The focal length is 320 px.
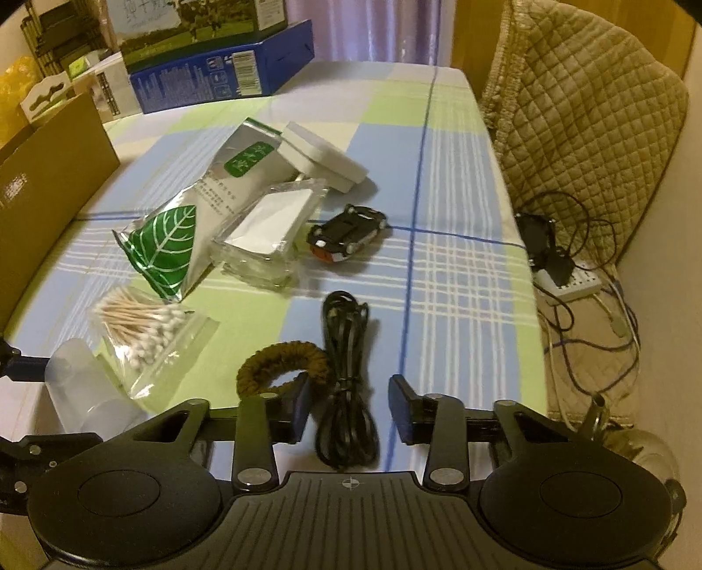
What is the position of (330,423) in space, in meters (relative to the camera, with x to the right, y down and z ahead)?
(-0.010, 0.057, 0.150)

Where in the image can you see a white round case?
(323, 160)

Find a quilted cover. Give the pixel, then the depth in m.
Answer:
(583, 110), 0.394 m

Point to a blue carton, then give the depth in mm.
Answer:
(220, 70), 375 mm

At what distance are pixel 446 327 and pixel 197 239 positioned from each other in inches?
7.24

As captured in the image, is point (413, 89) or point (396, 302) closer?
point (396, 302)

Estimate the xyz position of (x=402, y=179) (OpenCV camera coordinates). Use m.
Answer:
(0.047, -0.111, 0.277)

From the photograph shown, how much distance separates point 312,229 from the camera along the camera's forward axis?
21.2cm

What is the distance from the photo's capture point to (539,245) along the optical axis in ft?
1.910

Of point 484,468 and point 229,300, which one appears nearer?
point 484,468

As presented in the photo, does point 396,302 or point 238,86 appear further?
point 238,86

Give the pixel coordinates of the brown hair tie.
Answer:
(283, 366)

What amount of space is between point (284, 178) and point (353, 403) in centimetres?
20.1

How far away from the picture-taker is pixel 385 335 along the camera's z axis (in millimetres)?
195

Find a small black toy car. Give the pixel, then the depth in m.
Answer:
(347, 232), 0.217 m

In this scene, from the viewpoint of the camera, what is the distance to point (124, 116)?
46.4 centimetres

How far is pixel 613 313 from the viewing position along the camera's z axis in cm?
53.5

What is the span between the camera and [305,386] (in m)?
0.122

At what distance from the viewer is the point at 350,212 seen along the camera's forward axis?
23.4 cm

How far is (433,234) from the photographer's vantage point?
24.0 centimetres

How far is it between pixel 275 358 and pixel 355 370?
0.044 m

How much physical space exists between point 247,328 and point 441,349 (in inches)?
4.78

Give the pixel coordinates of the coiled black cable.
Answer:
(347, 381)
